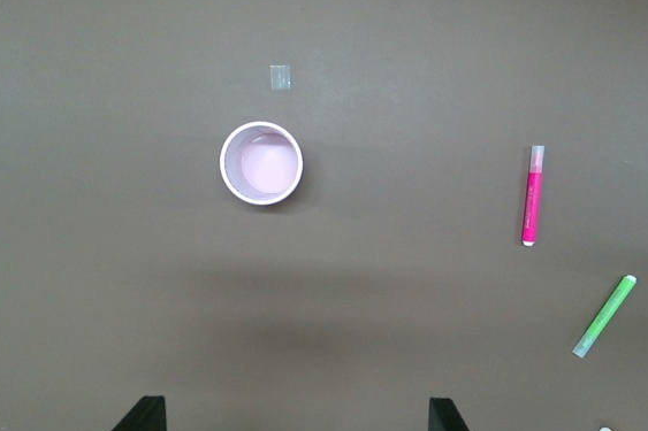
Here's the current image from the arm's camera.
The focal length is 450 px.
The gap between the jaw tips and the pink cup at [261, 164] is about 444 mm.
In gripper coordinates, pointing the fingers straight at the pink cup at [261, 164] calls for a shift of 74 mm to the left and 122 mm up.
